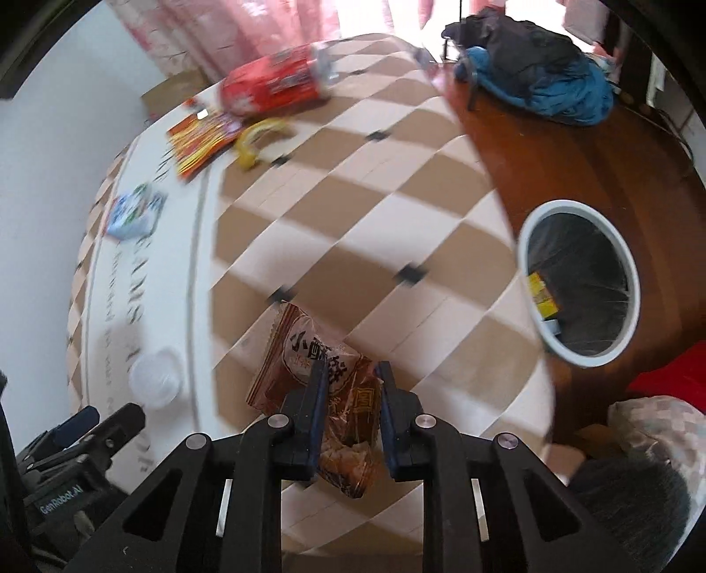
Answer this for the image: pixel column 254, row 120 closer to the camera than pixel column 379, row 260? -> No.
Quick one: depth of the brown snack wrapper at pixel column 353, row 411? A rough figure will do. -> 12 cm.
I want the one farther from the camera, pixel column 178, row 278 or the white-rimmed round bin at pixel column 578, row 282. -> The white-rimmed round bin at pixel column 578, row 282.
